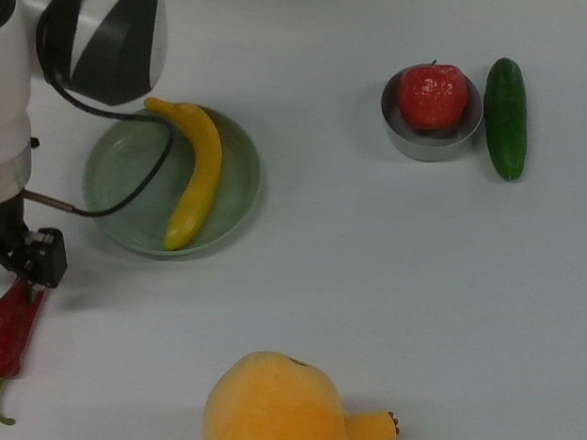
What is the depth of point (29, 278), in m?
0.80
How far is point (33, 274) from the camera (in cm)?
79.7
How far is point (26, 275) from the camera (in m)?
0.79
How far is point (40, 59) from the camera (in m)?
0.66
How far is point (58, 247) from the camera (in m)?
0.78
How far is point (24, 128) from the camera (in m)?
0.66
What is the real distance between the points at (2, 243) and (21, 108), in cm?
17.6
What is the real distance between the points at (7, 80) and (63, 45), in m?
0.07
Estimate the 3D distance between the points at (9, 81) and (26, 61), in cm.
2.4
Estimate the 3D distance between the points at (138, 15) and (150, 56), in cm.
3.3
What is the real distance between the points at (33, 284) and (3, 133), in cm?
20.7
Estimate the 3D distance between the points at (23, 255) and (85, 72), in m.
0.21
